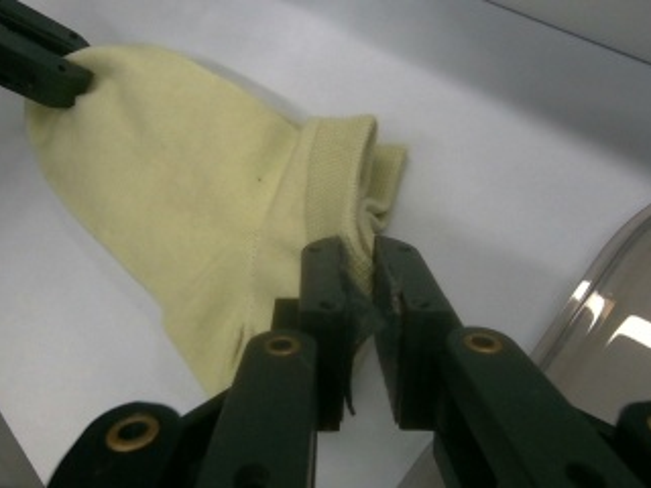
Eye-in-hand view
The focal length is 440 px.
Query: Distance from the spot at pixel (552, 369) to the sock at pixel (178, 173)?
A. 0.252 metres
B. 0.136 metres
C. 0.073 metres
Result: B. 0.136 metres
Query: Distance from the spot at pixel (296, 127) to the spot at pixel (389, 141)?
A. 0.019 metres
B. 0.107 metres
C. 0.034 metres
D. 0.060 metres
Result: C. 0.034 metres
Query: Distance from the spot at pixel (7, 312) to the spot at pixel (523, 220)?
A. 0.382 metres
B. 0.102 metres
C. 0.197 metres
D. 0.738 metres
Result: C. 0.197 metres
